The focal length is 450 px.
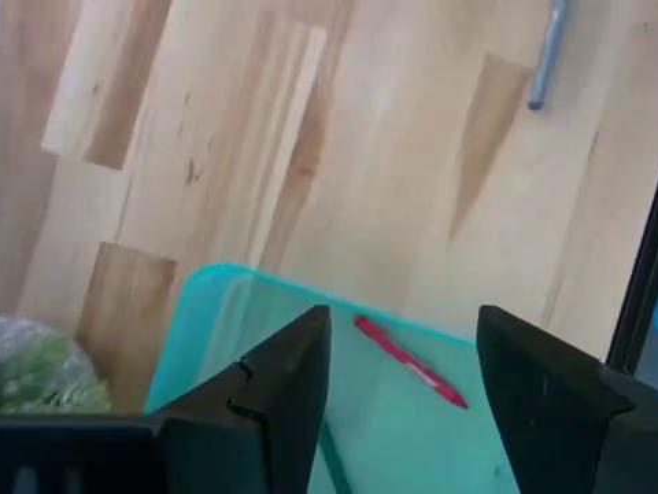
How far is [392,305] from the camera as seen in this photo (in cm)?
27.0

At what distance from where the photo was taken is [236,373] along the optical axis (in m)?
0.072

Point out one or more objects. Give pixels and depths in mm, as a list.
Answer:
- red crayon [410,362]: 263 mm

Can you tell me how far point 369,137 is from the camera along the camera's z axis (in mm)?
265

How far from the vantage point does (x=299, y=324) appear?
95mm

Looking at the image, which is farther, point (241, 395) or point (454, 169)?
point (454, 169)

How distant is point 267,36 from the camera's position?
26.2 centimetres

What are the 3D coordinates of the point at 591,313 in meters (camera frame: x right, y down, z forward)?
(0.171, 0.043, 0.273)

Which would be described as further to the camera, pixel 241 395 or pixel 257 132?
pixel 257 132

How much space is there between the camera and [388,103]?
265mm

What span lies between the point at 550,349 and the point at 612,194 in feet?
0.802

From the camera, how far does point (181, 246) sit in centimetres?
26.7

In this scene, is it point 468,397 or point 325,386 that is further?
point 468,397

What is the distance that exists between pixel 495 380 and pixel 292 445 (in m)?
0.046

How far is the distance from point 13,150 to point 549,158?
313mm

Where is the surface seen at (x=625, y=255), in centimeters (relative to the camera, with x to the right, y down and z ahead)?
(19.4, 0.6, 27.1)

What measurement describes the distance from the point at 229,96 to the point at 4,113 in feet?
0.399

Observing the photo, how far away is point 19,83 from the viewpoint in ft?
0.857
